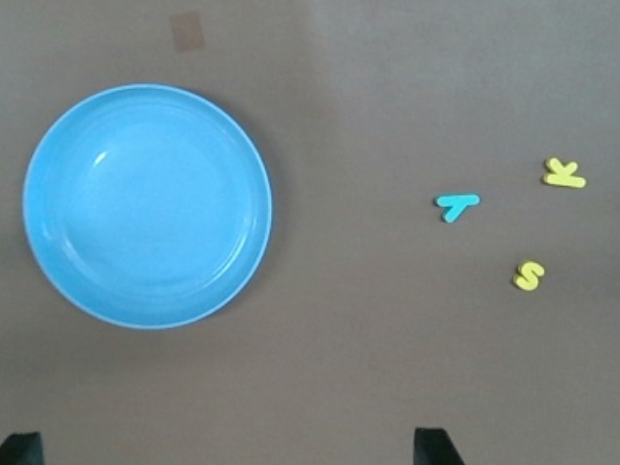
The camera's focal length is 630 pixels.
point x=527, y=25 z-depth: 20 in
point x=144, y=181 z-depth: 20 in
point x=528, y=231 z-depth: 21 in
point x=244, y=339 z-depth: 21 in
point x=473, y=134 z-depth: 21 in
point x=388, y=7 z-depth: 20 in
